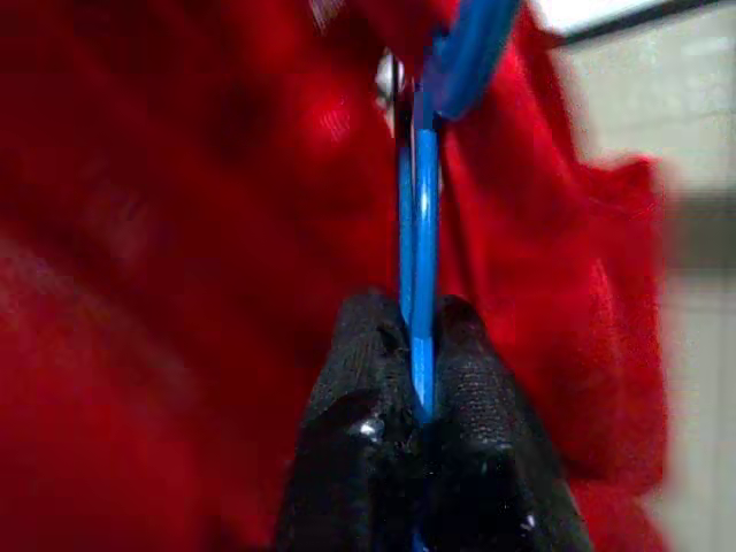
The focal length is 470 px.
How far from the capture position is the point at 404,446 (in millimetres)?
61

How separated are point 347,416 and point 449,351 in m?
0.02

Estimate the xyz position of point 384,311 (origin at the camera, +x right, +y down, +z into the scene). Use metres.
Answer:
(0.003, 0.007, 0.081)

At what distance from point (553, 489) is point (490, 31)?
0.06 meters

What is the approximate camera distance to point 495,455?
57mm

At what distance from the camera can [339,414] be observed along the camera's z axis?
0.06 meters

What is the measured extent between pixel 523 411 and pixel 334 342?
0.102ft

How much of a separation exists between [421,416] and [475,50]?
5.0cm

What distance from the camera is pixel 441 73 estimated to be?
0.227 ft

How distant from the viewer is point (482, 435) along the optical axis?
0.06 meters

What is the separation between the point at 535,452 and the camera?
61 mm

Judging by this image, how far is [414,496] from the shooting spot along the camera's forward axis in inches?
2.41

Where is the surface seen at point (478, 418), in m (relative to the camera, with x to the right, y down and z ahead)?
(0.015, 0.019, 0.061)

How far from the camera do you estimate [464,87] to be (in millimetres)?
67

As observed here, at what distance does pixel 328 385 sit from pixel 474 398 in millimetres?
20

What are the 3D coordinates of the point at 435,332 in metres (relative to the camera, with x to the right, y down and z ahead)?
(0.011, 0.010, 0.078)

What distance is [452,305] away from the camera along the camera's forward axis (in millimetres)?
84

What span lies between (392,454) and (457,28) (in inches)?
2.19
